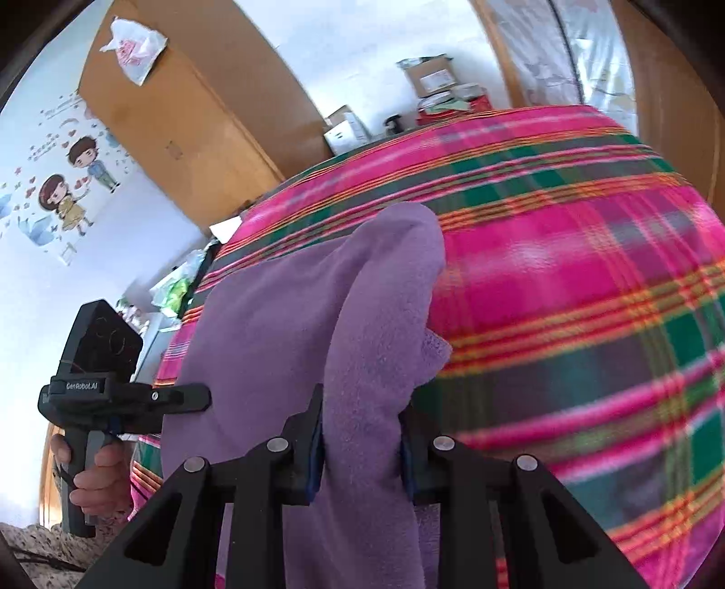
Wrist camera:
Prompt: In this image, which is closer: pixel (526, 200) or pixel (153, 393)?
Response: pixel (153, 393)

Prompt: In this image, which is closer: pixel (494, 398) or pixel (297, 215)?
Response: pixel (494, 398)

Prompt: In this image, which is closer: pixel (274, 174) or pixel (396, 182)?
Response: pixel (396, 182)

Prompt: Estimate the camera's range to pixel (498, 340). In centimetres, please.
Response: approximately 15.7 cm

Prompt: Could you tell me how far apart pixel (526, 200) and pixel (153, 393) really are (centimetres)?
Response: approximately 34.3 cm

